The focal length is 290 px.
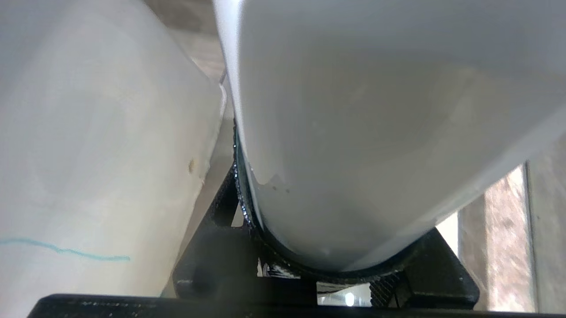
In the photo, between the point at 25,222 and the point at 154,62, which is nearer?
the point at 25,222

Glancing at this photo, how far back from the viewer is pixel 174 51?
10.62 inches

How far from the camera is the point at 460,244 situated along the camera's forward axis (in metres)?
0.30

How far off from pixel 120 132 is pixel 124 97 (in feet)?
0.09

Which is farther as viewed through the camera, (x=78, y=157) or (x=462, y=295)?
(x=78, y=157)

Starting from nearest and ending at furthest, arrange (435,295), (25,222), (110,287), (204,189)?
1. (435,295)
2. (25,222)
3. (110,287)
4. (204,189)

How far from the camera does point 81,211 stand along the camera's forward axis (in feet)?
0.62

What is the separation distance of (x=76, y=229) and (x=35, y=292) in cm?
3.9

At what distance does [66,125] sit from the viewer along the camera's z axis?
0.570ft

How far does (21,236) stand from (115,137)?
0.08 meters

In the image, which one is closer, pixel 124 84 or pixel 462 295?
pixel 462 295

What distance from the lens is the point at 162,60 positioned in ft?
0.83

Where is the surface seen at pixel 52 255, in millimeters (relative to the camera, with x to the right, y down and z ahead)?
(-143, 59, 174)

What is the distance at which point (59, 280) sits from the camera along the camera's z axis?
7.11 inches

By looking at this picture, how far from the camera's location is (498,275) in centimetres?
26.3

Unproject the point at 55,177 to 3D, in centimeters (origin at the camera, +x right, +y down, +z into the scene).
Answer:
(-13.8, 1.0, 17.0)

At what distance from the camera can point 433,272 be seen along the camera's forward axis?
0.243ft

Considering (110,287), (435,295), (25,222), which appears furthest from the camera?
(110,287)

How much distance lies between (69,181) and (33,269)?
0.05 meters

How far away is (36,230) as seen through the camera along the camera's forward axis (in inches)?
6.41

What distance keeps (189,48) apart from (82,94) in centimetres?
27.2

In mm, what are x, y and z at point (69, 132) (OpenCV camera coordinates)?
(-133, -18, 176)

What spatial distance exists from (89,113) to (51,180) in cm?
4.9
